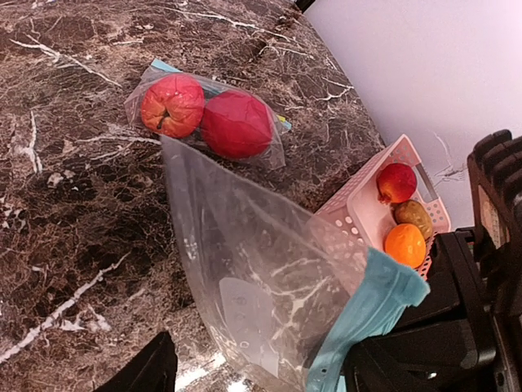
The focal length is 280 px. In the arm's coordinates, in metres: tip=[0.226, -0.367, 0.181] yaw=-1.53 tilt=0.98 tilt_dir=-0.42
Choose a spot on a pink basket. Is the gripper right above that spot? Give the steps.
Pink basket: pixel (348, 214)
Going straight down, the gripper lands at: (155, 324)
Offset right in the image ≈ 0.175 m
Offset up in the image ≈ 0.112 m
Image right, in the arm's axes = (cos(yaw), sin(yaw)) = (cos(-1.53), sin(-1.53)) = (0.041, -0.999)
Image up, in the arm's axes = (-sin(yaw), cos(yaw)) = (0.999, 0.041)
Move = offset right × image right + offset up × image up = 0.175 × (0.041, -0.999) + 0.112 × (0.999, 0.041) = (0.119, -0.170) m
Target = tip + move = (0.226, -0.367) + (0.119, -0.170) = (0.345, -0.537) m
Length of the move = √(0.119² + (-0.170)²) = 0.208 m
Lined up (within 0.02 m)? 0.208 ≥ 0.02, so no
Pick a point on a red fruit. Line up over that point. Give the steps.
Red fruit: pixel (173, 104)
Going straight down, the gripper lands at: (155, 324)
Offset right in the image ≈ -0.020 m (as if seen from straight overhead; perspective puts the point's pixel right of the landing spot)
Offset up in the image ≈ 0.190 m
Image right, in the arm's axes = (cos(yaw), sin(yaw)) = (cos(-1.53), sin(-1.53)) = (0.041, -0.999)
Image up, in the arm's axes = (-sin(yaw), cos(yaw)) = (0.999, 0.041)
Move = offset right × image right + offset up × image up = -0.020 × (0.041, -0.999) + 0.190 × (0.999, 0.041) = (0.189, 0.028) m
Target = tip + move = (0.226, -0.367) + (0.189, 0.028) = (0.415, -0.339) m
Length of the move = √(0.189² + 0.028²) = 0.191 m
Already lined up (within 0.02 m)? 0.191 ≥ 0.02, so no
